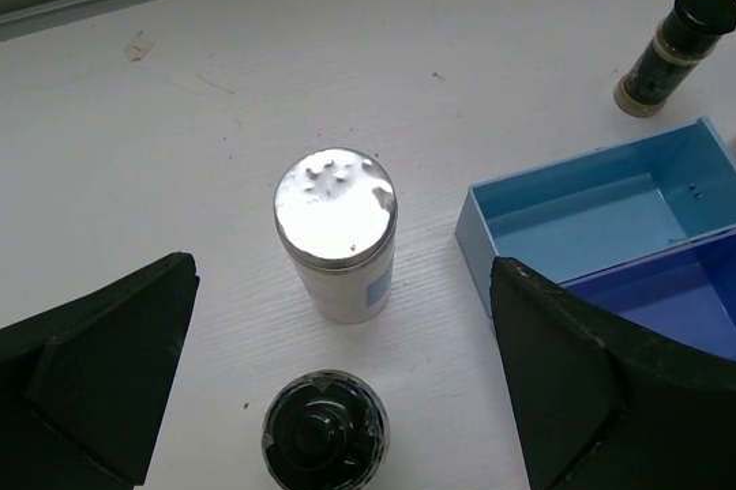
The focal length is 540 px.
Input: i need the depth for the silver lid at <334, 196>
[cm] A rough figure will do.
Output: 25 centimetres.
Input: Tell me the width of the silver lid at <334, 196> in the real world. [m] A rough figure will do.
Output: 0.06 metres.
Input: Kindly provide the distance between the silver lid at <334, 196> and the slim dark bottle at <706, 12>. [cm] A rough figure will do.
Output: 28 centimetres.
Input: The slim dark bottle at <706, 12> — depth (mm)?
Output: 343 millimetres.
